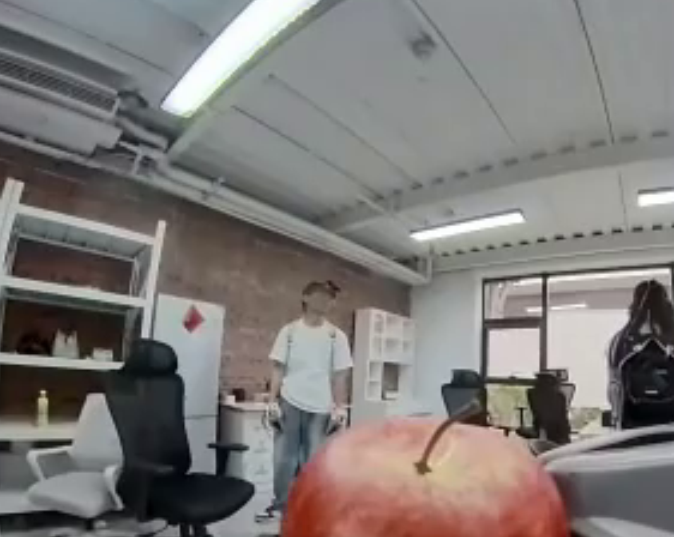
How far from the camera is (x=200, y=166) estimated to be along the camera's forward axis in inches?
122.59

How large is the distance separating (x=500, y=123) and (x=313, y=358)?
1.921 m

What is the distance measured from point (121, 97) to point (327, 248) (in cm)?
235.8

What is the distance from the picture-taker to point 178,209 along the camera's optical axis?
9.599 feet

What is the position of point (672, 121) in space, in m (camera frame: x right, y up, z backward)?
(1.990, 1.069, -1.691)

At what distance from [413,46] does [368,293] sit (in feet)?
9.654

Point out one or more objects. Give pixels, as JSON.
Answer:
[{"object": "office chair", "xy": [154, 459]}]

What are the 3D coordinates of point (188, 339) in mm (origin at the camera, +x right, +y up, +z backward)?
(-975, -425, -2296)

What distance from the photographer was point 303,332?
2.251 metres

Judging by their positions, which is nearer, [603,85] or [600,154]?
[603,85]

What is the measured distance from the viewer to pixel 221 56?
1.586 m

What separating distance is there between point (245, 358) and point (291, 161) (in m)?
1.665

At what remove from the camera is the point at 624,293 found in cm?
325.6

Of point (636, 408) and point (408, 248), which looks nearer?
point (636, 408)

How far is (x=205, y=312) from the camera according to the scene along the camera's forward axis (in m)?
2.416

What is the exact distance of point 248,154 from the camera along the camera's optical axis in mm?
2926

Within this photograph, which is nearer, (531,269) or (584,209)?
(584,209)

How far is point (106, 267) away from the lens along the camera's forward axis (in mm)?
2449
